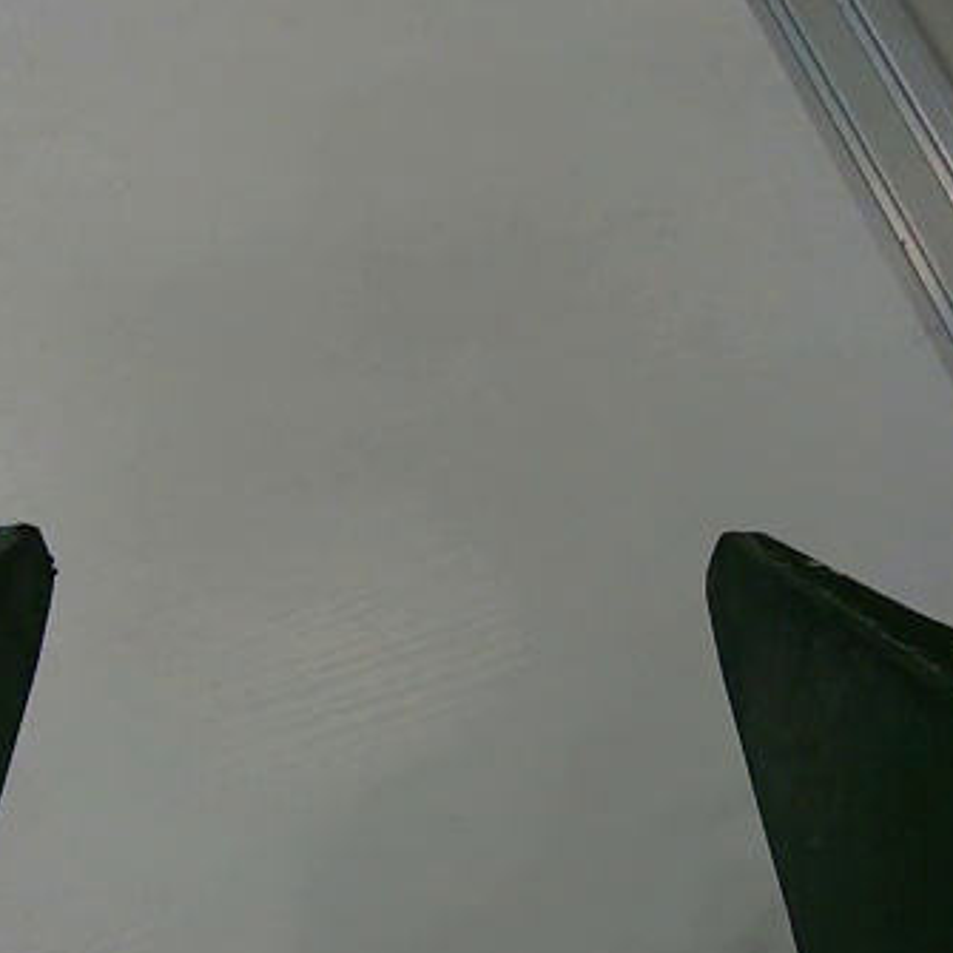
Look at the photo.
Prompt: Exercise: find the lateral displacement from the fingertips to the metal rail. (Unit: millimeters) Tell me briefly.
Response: For the metal rail: 210 millimeters right.

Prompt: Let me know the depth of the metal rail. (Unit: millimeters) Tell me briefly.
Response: It's about 405 millimeters away.

